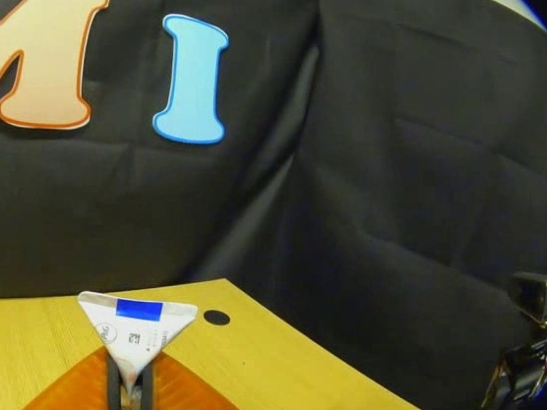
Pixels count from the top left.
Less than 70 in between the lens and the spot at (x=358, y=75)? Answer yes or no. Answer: yes
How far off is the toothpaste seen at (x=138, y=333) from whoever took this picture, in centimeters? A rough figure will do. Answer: 12 cm
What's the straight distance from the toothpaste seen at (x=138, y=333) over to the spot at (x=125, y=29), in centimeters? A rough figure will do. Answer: 54 cm
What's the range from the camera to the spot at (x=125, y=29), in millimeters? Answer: 421 mm
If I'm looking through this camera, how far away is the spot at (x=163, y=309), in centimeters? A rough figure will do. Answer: 13 cm
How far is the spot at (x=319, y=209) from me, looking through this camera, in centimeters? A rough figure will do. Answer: 79 cm
